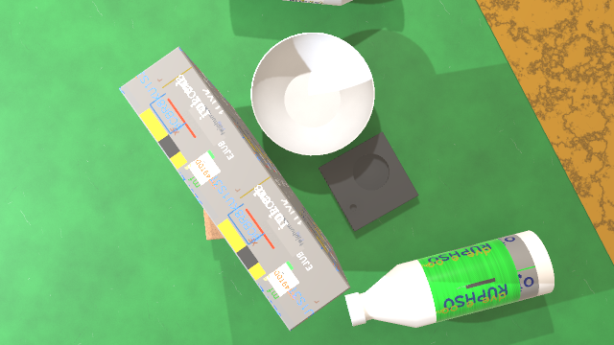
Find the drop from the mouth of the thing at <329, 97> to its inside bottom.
3 cm
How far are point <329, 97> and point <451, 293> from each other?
23 cm
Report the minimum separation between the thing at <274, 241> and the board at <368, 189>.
3 cm
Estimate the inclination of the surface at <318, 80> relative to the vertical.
90°
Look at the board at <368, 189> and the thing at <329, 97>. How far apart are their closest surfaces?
2 cm
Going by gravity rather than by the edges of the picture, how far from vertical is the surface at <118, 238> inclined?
90°
